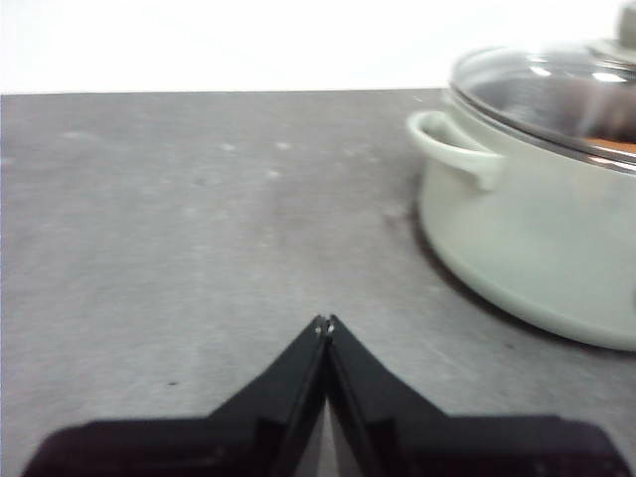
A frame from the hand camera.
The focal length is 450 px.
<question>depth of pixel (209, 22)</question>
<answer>63.7 cm</answer>
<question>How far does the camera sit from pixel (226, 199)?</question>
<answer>44.5 cm</answer>
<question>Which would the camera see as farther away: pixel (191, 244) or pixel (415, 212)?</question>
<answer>Pixel (415, 212)</answer>
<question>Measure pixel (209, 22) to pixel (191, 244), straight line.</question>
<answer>40.4 cm</answer>
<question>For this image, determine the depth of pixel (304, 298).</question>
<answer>33.6 cm</answer>
